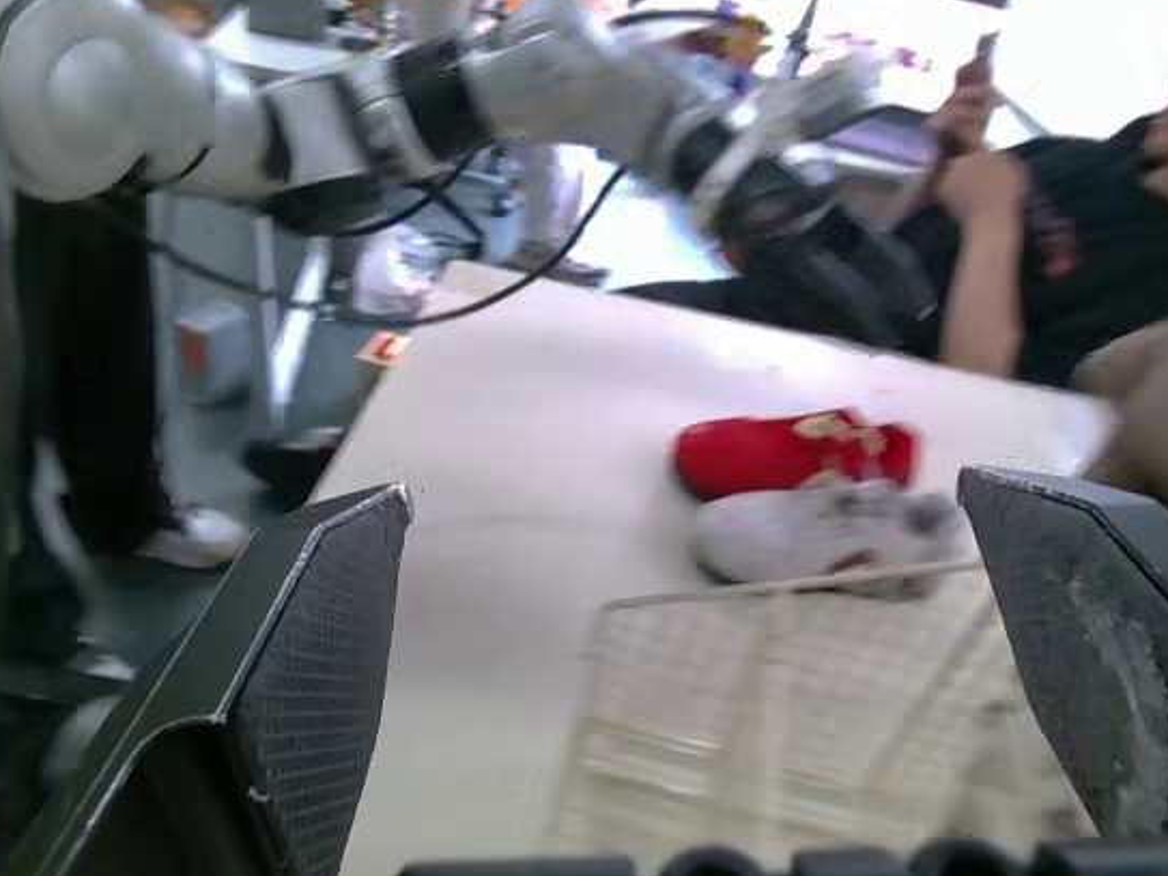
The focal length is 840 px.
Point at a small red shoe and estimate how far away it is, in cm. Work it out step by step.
Location: (725, 457)
Endpoints: (674, 460), (916, 444)
Size in pixels = √((916 − 674)² + (460 − 444)²) = 243 px
Real size ≈ 15.5 cm
Depth = focal length × real size / size in pixels = 840 × 15.5 / 243 = 53.6 cm
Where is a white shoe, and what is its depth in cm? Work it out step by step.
Location: (205, 539)
Endpoints: (187, 566), (200, 509)
Size in pixels = √((200 − 187)² + (566 − 509)²) = 58 px
Real size ≈ 8.1 cm
Depth = focal length × real size / size in pixels = 840 × 8.1 / 58 = 117.3 cm
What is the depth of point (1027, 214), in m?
0.971
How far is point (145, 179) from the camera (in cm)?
35.4
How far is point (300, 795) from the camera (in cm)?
6.9
